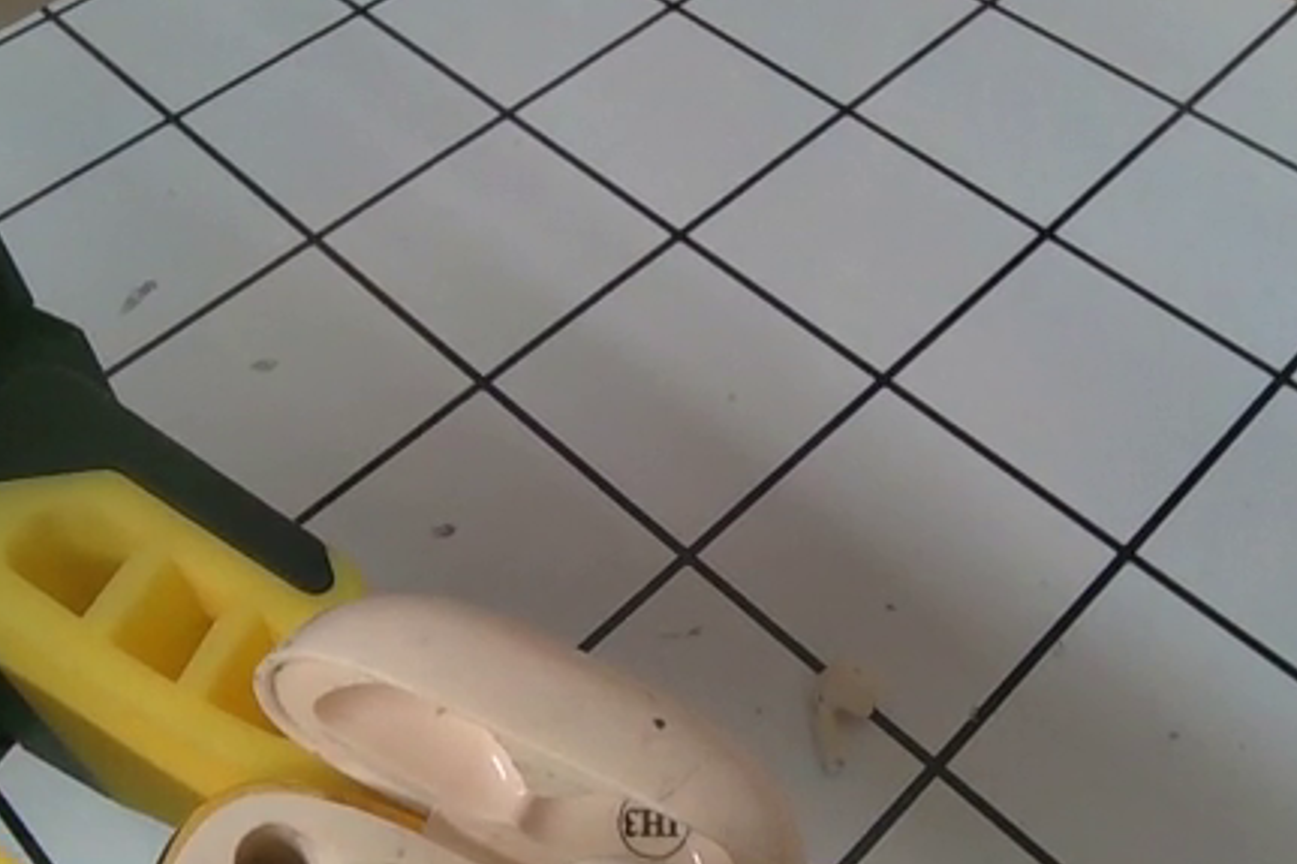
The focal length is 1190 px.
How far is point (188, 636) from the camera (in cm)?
12.2
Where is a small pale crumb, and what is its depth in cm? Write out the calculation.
Location: (844, 690)
Edge pixels: (845, 663), (845, 766)
Apparent span = 766 - 663 = 103 px
Physical span ~ 3.0 cm
Depth = focal length * physical span / apparent span = 1190 * 3.0 / 103 = 34.7 cm
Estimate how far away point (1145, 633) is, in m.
0.366
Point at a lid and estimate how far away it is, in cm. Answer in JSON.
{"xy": [543, 760], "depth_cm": 10.2}
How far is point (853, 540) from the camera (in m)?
0.386
